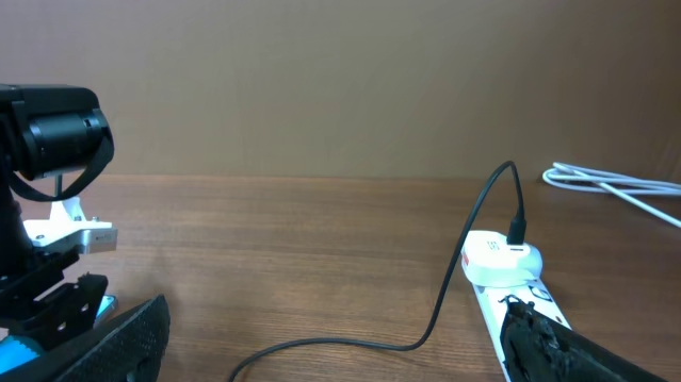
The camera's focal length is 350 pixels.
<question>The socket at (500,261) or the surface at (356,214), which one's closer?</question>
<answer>the socket at (500,261)</answer>
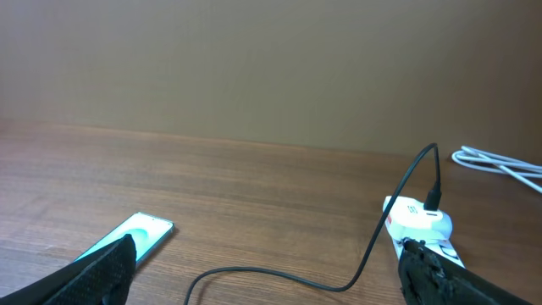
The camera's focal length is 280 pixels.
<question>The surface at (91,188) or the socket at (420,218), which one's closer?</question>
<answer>the socket at (420,218)</answer>
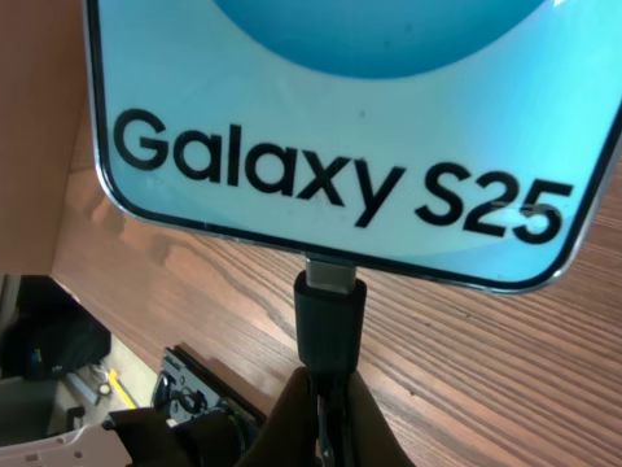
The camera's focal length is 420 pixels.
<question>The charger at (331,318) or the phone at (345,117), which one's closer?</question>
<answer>the phone</answer>
